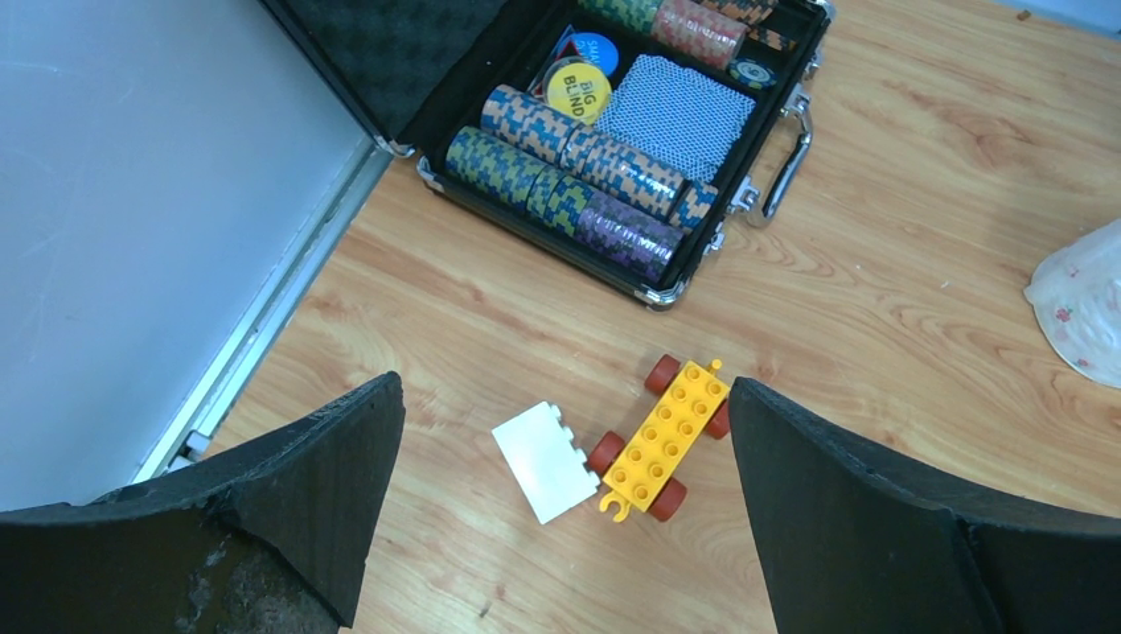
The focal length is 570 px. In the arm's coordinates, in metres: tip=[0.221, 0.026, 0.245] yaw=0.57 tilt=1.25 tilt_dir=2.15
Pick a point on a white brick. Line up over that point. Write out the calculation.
White brick: at (545, 462)
Spot straight below the gripper: (567, 473)
Offset right in the image ≈ -0.013 m
Offset up in the image ≈ 0.005 m
Image right, in the arm's axes = (cos(yaw), sin(yaw)) = (cos(0.57), sin(0.57)) = (0.842, 0.540)
Image up, in the arm's axes = (-sin(yaw), cos(yaw)) = (-0.540, 0.842)
Move = offset right × image right + offset up × image up = -0.013 × (0.842, 0.540) + 0.005 × (-0.540, 0.842) = (-0.014, -0.003) m
New position = tip + move = (0.221, 0.026) + (-0.014, -0.003) = (0.207, 0.023) m
Length of the move = √((-0.014)² + (-0.003)²) = 0.014 m
Lined up already (within 0.02 m)? 0.014 < 0.02, so yes
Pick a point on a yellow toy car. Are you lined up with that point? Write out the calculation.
Yellow toy car: at (661, 440)
Spot straight below the gripper: (567, 473)
Offset right in the image ≈ 0.058 m
Offset up in the image ≈ 0.020 m
Image right, in the arm's axes = (cos(yaw), sin(yaw)) = (cos(0.57), sin(0.57)) = (0.842, 0.540)
Image up, in the arm's axes = (-sin(yaw), cos(yaw)) = (-0.540, 0.842)
Move = offset right × image right + offset up × image up = 0.058 × (0.842, 0.540) + 0.020 × (-0.540, 0.842) = (0.038, 0.048) m
New position = tip + move = (0.221, 0.026) + (0.038, 0.048) = (0.259, 0.074) m
Length of the move = √(0.038² + 0.048²) = 0.061 m
Lined up (within 0.02 m)? 0.061 ≥ 0.02, so no
